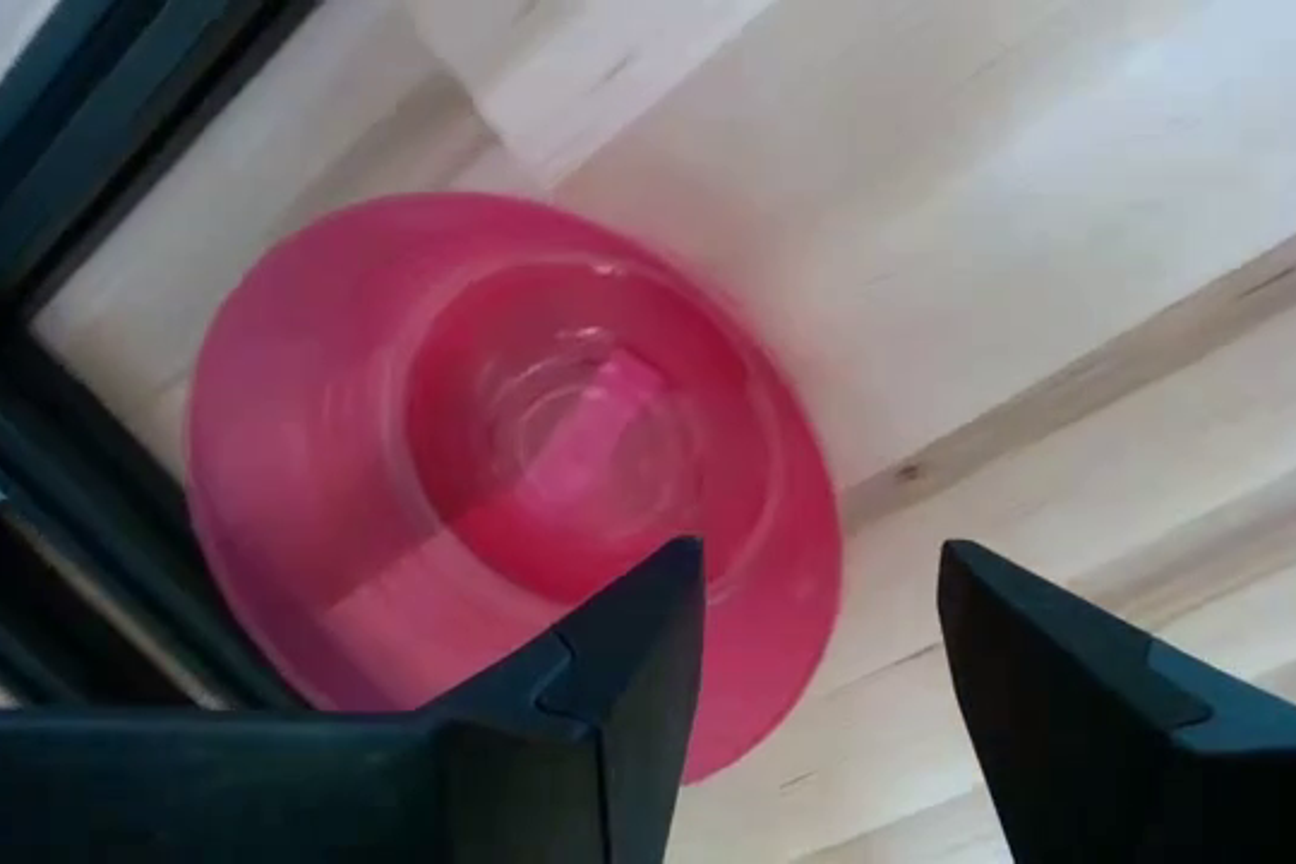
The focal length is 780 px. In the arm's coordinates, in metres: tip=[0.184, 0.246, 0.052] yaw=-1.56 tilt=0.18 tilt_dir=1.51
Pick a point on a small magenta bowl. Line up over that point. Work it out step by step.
Small magenta bowl: pixel (505, 457)
Going straight down, the gripper lands at: (847, 433)
Gap right in the image ~ -0.079 m
Gap up in the image ~ -0.009 m
Image right, in the arm's axes = (cos(yaw), sin(yaw)) = (cos(-1.56), sin(-1.56)) = (0.011, -1.000)
Image up, in the arm's axes = (-sin(yaw), cos(yaw)) = (1.000, 0.011)
Move = gap right * image right + gap up * image up = -0.079 * (0.011, -1.000) + (-0.009) * (1.000, 0.011) = (-0.010, 0.079) m
Target = tip + move = (0.184, 0.246) + (-0.010, 0.079) = (0.174, 0.325) m
Distance to move = sqrt((-0.010)**2 + 0.079**2) = 0.080 m
Lined up to begin with (within 0.02 m)? 0.080 >= 0.02, so no
